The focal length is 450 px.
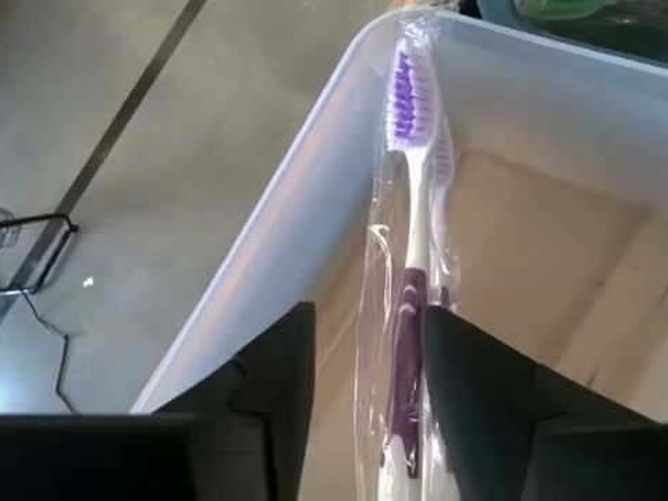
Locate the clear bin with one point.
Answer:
[550,209]

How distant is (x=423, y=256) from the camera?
129 millimetres

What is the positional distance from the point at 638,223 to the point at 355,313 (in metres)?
0.102

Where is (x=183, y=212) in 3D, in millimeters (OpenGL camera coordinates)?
(-454, 115, -1348)

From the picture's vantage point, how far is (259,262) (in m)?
0.143

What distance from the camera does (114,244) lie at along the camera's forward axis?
141.9cm

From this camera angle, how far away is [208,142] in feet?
4.534

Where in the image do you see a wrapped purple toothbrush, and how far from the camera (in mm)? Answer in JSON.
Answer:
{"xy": [407, 223], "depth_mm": 133}

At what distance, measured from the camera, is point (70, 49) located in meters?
1.768

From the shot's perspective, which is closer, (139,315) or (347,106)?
(347,106)

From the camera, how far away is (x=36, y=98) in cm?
176.8

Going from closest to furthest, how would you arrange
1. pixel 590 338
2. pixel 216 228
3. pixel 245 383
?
pixel 245 383 → pixel 590 338 → pixel 216 228

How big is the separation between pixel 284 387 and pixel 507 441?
0.112 feet

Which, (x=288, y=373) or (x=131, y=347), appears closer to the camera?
(x=288, y=373)

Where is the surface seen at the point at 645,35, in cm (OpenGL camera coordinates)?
(10.6, 7.3, -15.3)

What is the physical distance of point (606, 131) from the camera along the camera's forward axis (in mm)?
131

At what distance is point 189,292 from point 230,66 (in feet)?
2.380

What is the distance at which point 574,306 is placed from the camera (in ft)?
0.508

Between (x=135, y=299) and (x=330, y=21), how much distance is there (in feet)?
3.293
